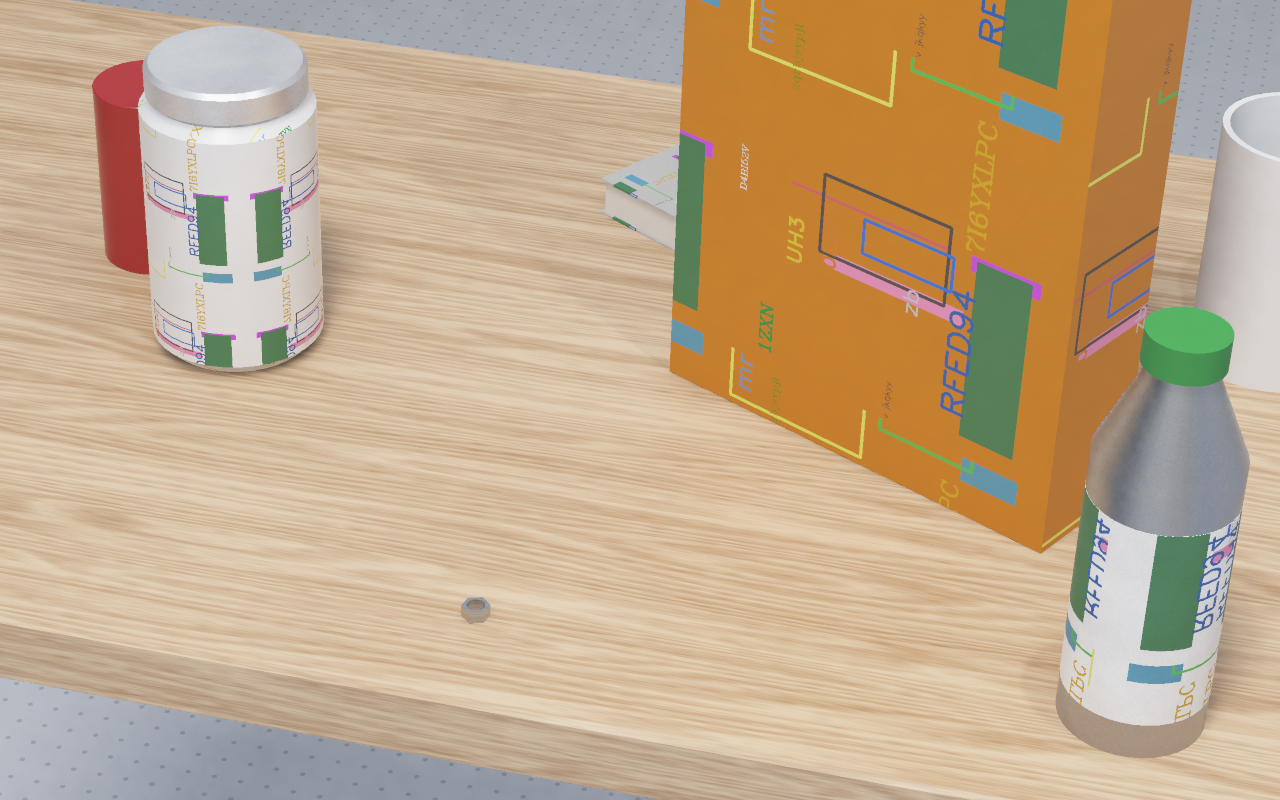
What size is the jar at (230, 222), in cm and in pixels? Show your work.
Physical size ~ 14.4 cm
Endpoints: (224, 26), (236, 371)
Size in the image = sqrt((236 - 224)**2 + (371 - 26)**2) = 345 px
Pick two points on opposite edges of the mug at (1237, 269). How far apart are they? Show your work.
Physical size ~ 12.0 cm
Endpoints: (1237, 102), (1237, 384)
Size in the image = 384 - 102 = 282 px
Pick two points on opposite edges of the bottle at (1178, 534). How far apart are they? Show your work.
Physical size ~ 5.3 cm
Endpoints: (1080, 519), (1235, 544)
Size in the image = sqrt((1235 - 1080)**2 + (544 - 519)**2) = 157 px
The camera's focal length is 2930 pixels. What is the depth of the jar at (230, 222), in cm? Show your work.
Depth = focal length * physical size / size in the image = 2930 * 14.4 / 345 = 122.3 cm
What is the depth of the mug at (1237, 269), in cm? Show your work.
Depth = focal length * physical size / size in the image = 2930 * 12.0 / 282 = 124.7 cm
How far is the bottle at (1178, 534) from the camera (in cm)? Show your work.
Depth = focal length * physical size / size in the image = 2930 * 5.3 / 157 = 98.9 cm
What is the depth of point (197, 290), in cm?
121.5
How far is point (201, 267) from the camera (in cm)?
120.9
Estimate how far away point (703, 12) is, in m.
1.15
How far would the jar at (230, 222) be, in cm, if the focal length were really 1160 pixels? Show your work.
Depth = focal length * physical size / size in the image = 1160 * 14.4 / 345 = 48.4 cm
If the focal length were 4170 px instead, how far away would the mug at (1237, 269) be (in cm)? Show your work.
Depth = focal length * physical size / size in the image = 4170 * 12.0 / 282 = 177.4 cm
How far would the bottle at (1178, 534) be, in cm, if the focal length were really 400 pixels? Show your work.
Depth = focal length * physical size / size in the image = 400 * 5.3 / 157 = 13.5 cm
